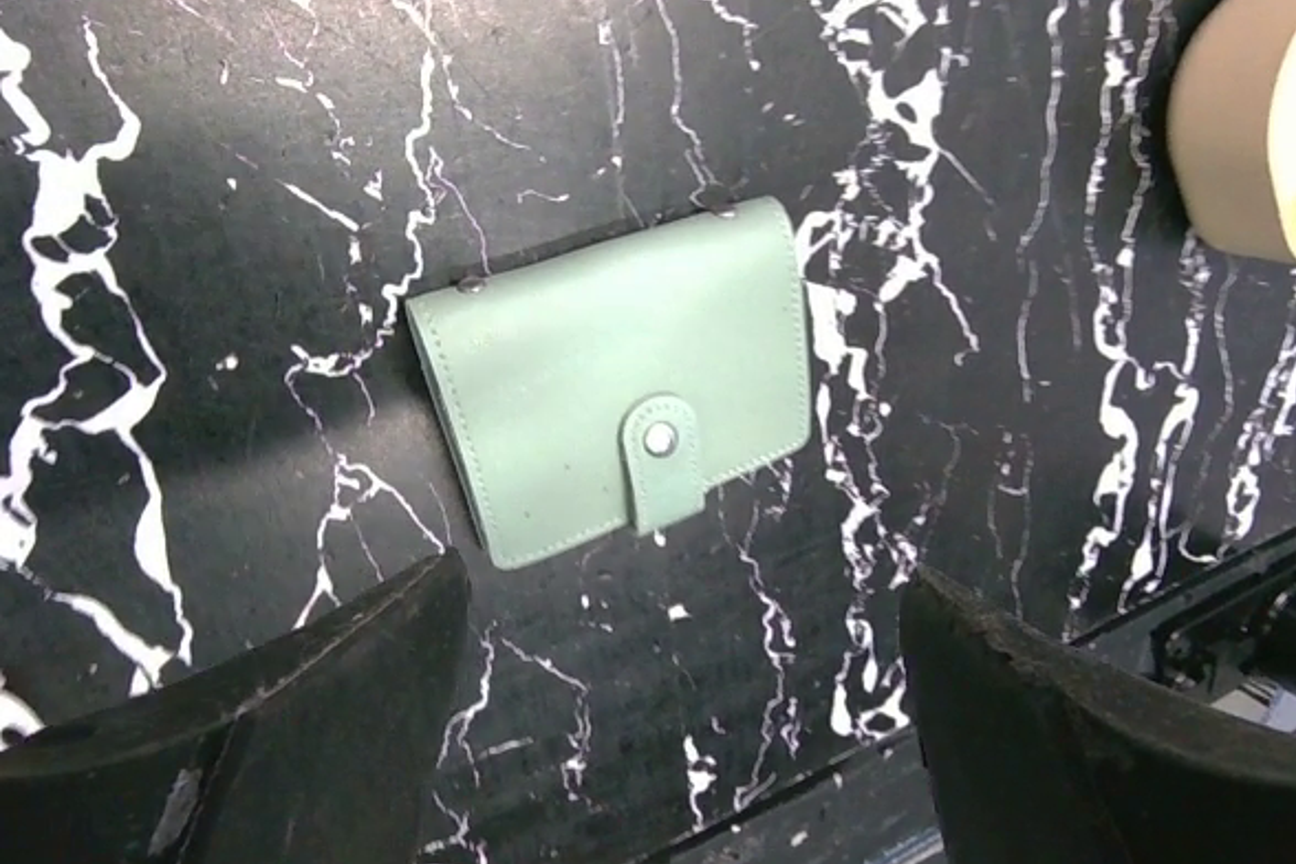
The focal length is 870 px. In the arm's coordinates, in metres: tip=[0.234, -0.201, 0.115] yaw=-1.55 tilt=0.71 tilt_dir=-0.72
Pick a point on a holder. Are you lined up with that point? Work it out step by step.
Holder: at (585, 384)
Spot straight below the gripper: (520, 438)
Error right in the image: about 0.018 m
Error up in the image: about 0.012 m
Image right, in the arm's axes = (cos(yaw), sin(yaw)) = (cos(-1.55), sin(-1.55)) = (0.021, -1.000)
Image up, in the arm's axes = (-sin(yaw), cos(yaw)) = (1.000, 0.021)
Move = error right * image right + error up * image up = 0.018 * (0.021, -1.000) + 0.012 * (1.000, 0.021) = (0.012, -0.018) m
New position = tip + move = (0.234, -0.201) + (0.012, -0.018) = (0.246, -0.219) m
Length of the move = sqrt(0.012^2 + (-0.018)^2) = 0.022 m
Lined up (within 0.02 m)? 0.022 >= 0.02, so no
